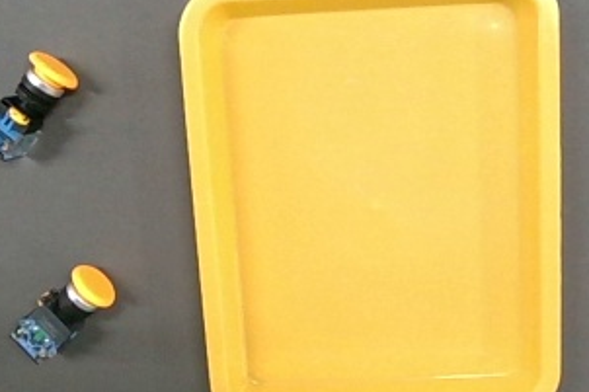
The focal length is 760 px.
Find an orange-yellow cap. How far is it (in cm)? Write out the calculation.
Position in the image: (53, 71)
Endpoints: (30, 54), (74, 87)
Apparent size = sqrt((74 - 30)**2 + (87 - 54)**2) = 55 px
Real size ~ 3.7 cm
Depth = focal length * real size / apparent size = 760 * 3.7 / 55 = 51.1 cm
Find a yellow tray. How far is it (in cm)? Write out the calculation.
Position in the image: (375, 110)
Endpoints: (196, 207), (558, 189)
Apparent size = sqrt((558 - 196)**2 + (207 - 189)**2) = 362 px
Real size ~ 26.3 cm
Depth = focal length * real size / apparent size = 760 * 26.3 / 362 = 55.2 cm
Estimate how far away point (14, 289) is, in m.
0.599
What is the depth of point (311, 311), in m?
0.588
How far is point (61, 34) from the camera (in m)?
0.562
